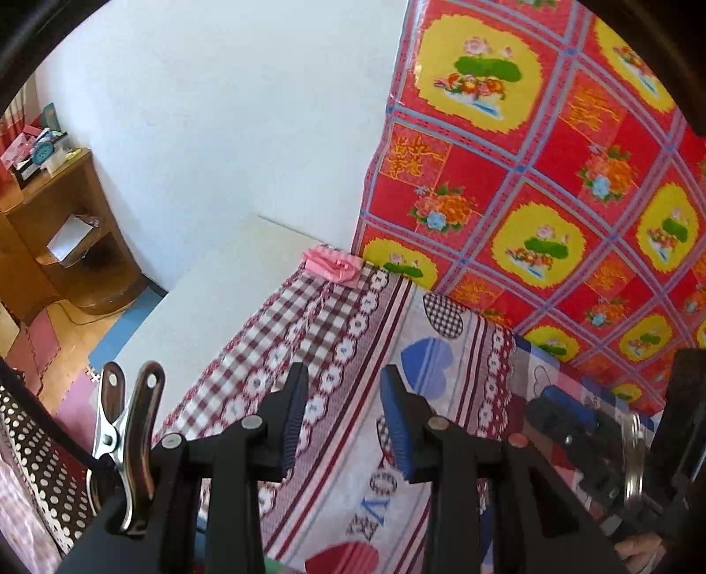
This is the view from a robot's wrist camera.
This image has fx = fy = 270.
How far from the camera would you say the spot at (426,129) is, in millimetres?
208

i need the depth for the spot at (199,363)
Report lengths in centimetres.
26.8

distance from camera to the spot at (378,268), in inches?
14.7

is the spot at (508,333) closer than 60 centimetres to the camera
Yes.

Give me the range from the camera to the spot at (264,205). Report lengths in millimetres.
399

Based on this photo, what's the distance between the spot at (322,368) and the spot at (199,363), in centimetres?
13.9

